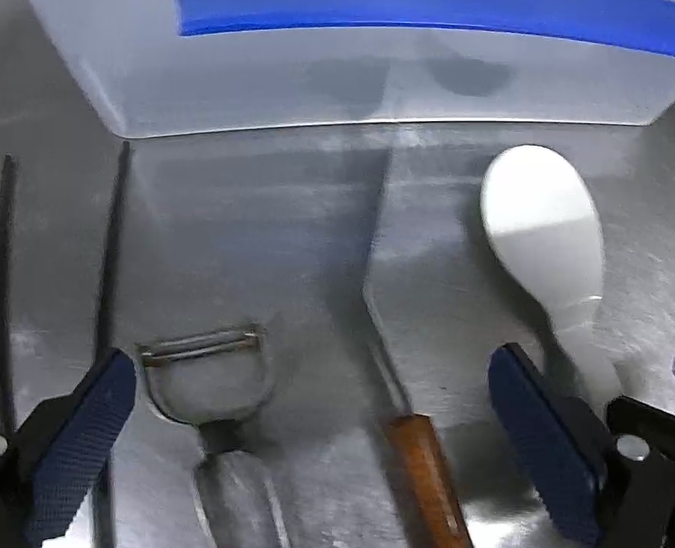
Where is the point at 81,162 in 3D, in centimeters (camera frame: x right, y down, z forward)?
(-14.9, -6.3, 24.4)

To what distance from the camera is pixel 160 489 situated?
192 mm

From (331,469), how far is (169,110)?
0.638 ft

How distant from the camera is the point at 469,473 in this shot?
0.673ft

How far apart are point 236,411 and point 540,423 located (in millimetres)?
147

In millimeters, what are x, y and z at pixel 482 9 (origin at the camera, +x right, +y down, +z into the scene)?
(58, -102, 159)

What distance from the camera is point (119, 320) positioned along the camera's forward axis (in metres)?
0.217

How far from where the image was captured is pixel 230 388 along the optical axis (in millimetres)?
211

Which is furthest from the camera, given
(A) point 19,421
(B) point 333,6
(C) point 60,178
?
(C) point 60,178

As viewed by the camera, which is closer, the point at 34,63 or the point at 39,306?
the point at 39,306

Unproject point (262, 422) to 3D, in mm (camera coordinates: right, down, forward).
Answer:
(-33, 68, 208)

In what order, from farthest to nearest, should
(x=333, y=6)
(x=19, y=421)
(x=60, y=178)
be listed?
1. (x=60, y=178)
2. (x=19, y=421)
3. (x=333, y=6)

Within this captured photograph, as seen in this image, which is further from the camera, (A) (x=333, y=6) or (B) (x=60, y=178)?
(B) (x=60, y=178)

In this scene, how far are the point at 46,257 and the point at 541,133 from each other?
0.305m

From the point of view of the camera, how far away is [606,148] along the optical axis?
279 millimetres

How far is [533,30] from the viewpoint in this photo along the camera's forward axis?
169 mm

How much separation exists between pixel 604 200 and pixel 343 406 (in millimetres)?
203

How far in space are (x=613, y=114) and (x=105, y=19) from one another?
30.6 centimetres

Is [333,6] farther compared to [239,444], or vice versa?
[239,444]

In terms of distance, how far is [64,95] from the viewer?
259 millimetres

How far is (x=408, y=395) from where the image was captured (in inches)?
8.53

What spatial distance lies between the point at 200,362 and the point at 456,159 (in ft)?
0.583

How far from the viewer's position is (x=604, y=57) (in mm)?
208
